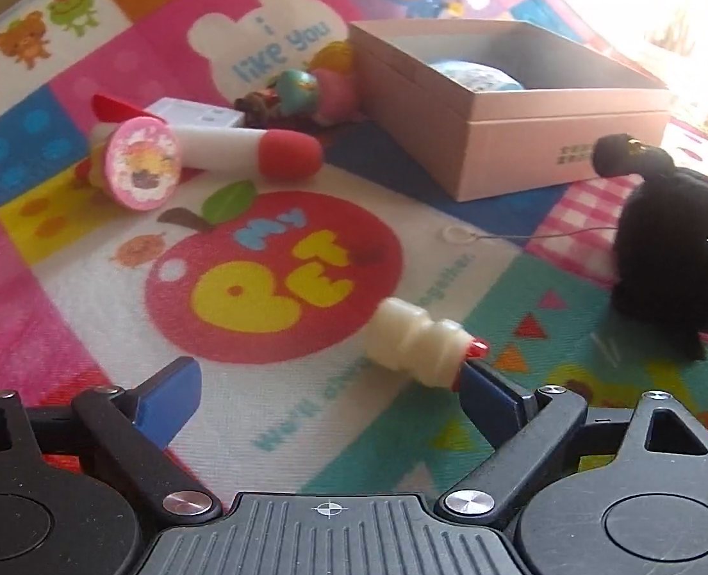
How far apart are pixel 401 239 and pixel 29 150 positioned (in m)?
0.30

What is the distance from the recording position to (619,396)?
174 millimetres

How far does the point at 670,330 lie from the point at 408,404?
0.14 meters

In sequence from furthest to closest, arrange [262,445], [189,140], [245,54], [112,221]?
[245,54] > [189,140] > [112,221] > [262,445]

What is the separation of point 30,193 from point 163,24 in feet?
0.65

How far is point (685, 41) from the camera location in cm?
125.1

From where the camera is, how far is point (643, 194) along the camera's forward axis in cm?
18.7

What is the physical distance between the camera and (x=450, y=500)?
2.65 inches

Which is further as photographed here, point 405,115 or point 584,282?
point 405,115

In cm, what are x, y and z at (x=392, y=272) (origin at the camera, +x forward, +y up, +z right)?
(23.0, 0.7, 1.8)

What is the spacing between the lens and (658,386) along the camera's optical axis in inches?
6.94

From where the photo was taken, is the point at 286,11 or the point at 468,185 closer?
the point at 468,185

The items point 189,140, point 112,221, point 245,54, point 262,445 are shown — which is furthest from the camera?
point 245,54

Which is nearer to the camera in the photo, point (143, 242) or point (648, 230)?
point (648, 230)

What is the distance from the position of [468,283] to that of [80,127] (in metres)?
0.32

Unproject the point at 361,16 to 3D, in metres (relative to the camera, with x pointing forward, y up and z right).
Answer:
(0.427, 0.271, 0.011)

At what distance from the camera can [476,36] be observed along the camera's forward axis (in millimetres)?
406

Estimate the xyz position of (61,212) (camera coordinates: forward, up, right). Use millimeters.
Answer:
(267, 46, -189)

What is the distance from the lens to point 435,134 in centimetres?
27.8

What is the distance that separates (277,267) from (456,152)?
11.9 cm

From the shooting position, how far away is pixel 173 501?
0.210 ft

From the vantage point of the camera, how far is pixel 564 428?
0.272ft

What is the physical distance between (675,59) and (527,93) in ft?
5.10
